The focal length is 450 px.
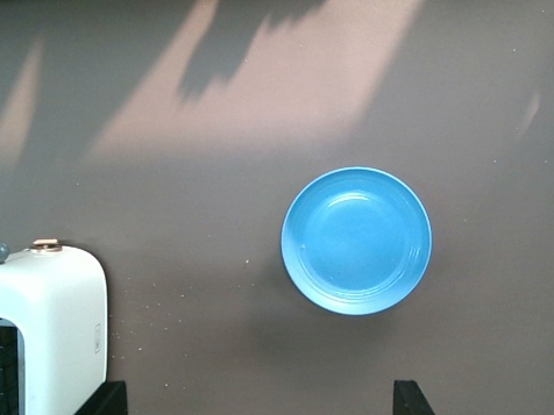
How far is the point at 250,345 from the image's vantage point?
2.080 ft

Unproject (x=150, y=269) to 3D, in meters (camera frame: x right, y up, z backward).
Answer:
(-0.177, -0.087, -0.635)

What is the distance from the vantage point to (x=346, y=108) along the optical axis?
2.009 feet

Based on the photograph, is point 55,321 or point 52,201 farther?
point 52,201

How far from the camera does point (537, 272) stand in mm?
610

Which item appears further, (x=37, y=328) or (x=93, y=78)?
(x=93, y=78)

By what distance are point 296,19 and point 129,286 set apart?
0.434 metres

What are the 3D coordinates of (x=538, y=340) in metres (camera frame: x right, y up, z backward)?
(0.368, -0.187, -0.614)

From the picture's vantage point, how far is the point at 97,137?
63.0cm

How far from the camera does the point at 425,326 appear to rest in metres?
0.621

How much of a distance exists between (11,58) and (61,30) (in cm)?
8.0

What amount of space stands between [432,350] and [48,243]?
54.0 centimetres

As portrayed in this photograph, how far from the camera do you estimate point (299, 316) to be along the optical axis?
62.9cm

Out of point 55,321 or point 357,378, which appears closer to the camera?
point 55,321

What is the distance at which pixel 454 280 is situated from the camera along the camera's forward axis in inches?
24.25

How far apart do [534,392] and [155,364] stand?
0.542 metres

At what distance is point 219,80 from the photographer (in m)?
0.618

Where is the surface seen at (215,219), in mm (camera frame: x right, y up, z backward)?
(-84, -16, -628)

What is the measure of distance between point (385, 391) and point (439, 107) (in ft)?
1.322

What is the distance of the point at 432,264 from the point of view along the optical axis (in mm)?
616

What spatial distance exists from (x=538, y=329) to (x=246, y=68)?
54.5 cm
